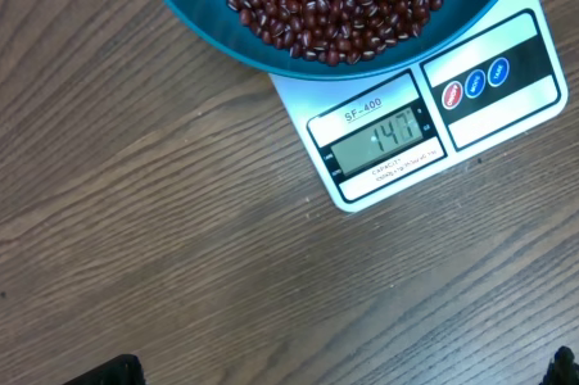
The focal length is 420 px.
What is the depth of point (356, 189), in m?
0.257
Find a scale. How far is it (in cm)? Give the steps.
Location: (393, 126)
Endpoints: (306, 146), (558, 62)
Span in the image = √((558 − 306)² + (146 − 62)²) = 266 px
Physical span ≈ 15.4 cm
Distance from the camera = focal length × physical span ÷ span in the image = 420 × 15.4 ÷ 266 = 24.3 cm
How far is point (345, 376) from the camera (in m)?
0.297
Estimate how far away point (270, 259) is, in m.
0.283
